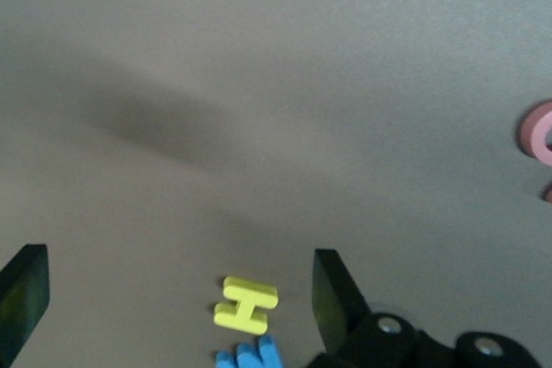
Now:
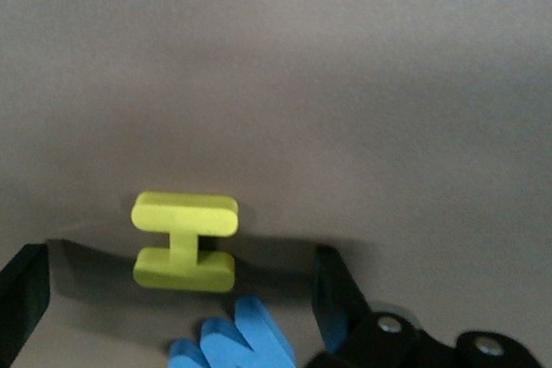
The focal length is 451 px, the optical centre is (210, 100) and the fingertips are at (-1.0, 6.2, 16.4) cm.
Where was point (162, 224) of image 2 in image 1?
[238, 296]
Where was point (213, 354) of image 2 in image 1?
[242, 363]
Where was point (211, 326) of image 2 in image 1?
[243, 348]
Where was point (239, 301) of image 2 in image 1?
[263, 336]
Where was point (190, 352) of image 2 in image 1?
[229, 360]
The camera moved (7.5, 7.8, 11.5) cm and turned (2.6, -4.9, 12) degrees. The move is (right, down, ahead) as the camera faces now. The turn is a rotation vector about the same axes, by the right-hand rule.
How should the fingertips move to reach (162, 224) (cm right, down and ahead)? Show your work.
Match in image 1: (238, 296)
Lens distortion: small
With the camera's turn undone = (238, 296) rotated by (-2.6, 4.9, -12) degrees = (322, 309)
Disparity in x = 322 - 162 = 160 px
Pixels from centre = 322 - 210 = 112 px
Depth = (focal length · move right - pixels from centre · move ahead) / disparity = (451 · 7.5 - 112 · 11.5) / 160 = (3382.5 - 1288) / 160 = 2094.5 / 160 = 13.1 cm
Right of the camera = (x - centre x) · depth / focal length = (162 - 210) · 13.1 / 451 = -1.4 cm
Down from the camera = (y - centre y) · depth / focal length = (224 - 100) · 13.1 / 451 = 3.6 cm
Offset = (right, down, depth) - fingertips = (-1.4, 3.6, 13.1) - (-1.0, 6.2, 16.4) = (-0.4, -2.6, -3.3) cm
Between the fingers? no
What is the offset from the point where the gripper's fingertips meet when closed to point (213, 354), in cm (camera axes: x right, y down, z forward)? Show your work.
Match in image 1: (242, 363)
Lens distortion: small
With the camera's turn undone = (242, 363) rotated by (-2.6, 4.9, -12) degrees = (341, 378)
Disparity in x = 341 - 213 = 128 px
Pixels from centre = 341 - 210 = 131 px
Depth = (focal length · move right - pixels from centre · move ahead) / disparity = (451 · 7.5 - 131 · 11.5) / 128 = (3382.5 - 1506.5) / 128 = 1876 / 128 = 14.7 cm
Right of the camera = (x - centre x) · depth / focal length = (213 - 210) · 14.7 / 451 = 0.1 cm
Down from the camera = (y - centre y) · depth / focal length = (354 - 100) · 14.7 / 451 = 8.3 cm
Offset = (right, down, depth) - fingertips = (0.1, 8.3, 14.7) - (-1.0, 6.2, 16.4) = (1.1, 2.1, -1.7) cm
Between the fingers? no
